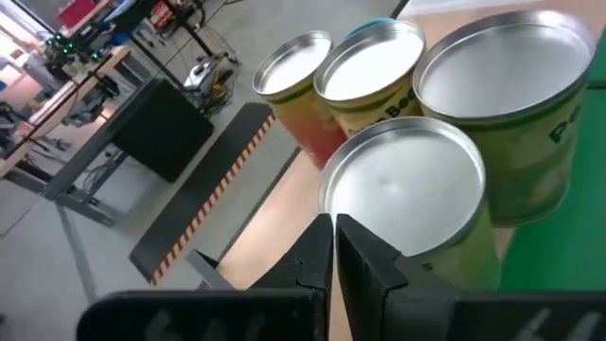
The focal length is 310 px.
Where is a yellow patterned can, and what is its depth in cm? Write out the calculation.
Location: (363, 80)
Opposite edges: (318, 94), (416, 64)
Size in pixels = √((416 − 318)² + (94 − 64)²) = 102 px
Actual size ≈ 5.5 cm
Depth = focal length × actual size / size in pixels = 310 × 5.5 / 102 = 16.7 cm
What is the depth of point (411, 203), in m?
0.112
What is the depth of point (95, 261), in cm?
227.6
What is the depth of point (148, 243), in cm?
205.1
